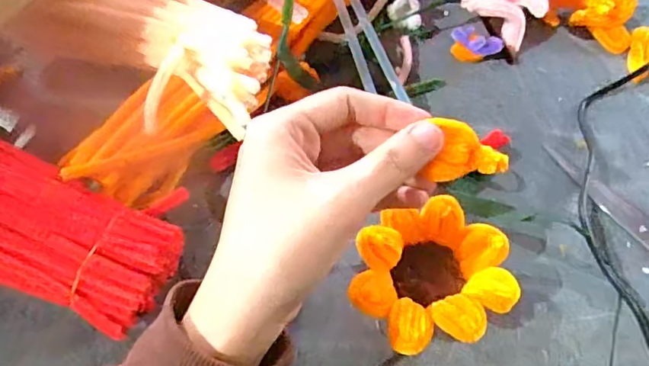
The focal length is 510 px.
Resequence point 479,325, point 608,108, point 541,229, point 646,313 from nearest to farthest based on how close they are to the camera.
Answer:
point 479,325, point 646,313, point 541,229, point 608,108

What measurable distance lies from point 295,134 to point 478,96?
20.9 centimetres

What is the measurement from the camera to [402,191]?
23.1 cm

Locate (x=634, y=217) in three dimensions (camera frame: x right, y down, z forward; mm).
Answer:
(196, 22, 321)

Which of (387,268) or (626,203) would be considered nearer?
(387,268)

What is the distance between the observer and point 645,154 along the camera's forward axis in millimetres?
351

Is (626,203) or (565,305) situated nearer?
(565,305)

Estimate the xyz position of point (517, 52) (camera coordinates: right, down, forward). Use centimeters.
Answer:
(15.2, -10.2, 39.9)

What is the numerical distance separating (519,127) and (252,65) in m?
0.194

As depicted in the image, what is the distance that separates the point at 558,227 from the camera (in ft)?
1.042

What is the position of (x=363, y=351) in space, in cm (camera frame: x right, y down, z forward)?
(2.1, 9.2, 27.7)

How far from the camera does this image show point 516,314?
289mm

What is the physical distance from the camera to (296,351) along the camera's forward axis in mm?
275

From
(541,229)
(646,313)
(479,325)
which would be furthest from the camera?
(541,229)

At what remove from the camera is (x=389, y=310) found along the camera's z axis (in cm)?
26.4

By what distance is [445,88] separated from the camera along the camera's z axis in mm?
385

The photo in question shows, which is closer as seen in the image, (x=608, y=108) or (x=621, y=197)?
(x=621, y=197)

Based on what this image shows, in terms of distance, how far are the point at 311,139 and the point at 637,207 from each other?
23.4cm

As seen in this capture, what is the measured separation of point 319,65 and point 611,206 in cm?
23.4

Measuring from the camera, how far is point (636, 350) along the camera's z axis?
27.6cm

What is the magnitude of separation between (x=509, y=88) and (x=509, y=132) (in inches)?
1.75

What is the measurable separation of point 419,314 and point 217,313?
11.3 cm

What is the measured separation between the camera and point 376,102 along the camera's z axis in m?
0.235
